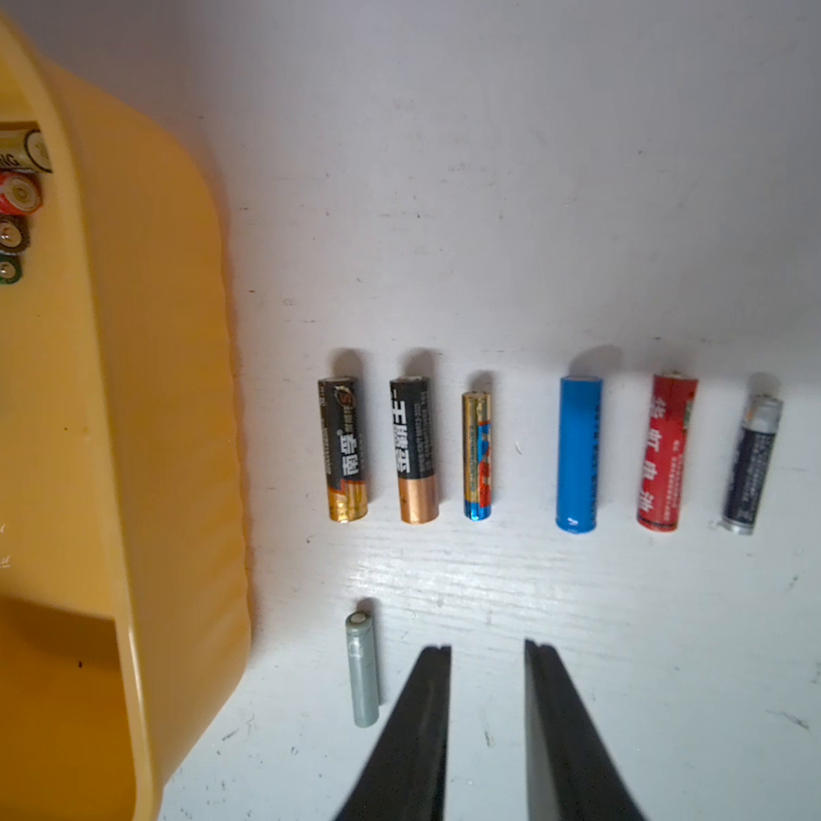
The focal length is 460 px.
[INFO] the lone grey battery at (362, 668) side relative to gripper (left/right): Left
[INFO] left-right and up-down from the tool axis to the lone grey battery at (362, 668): 0.046 m left, 0.078 m down
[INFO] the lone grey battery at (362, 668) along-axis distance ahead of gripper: 0.056 m
